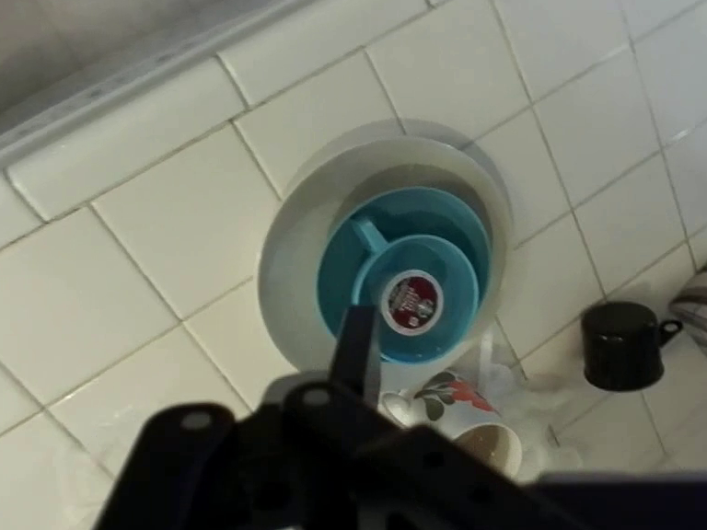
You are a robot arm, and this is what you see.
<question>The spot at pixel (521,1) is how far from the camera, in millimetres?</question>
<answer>approx. 524mm</answer>
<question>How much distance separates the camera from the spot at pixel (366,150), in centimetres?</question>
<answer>approx. 51.6cm</answer>
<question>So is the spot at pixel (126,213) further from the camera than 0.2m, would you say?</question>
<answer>yes</answer>
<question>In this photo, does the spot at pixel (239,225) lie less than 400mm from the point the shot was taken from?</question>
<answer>no</answer>
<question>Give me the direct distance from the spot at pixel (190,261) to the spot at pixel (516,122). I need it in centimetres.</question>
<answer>approx. 28.8cm</answer>
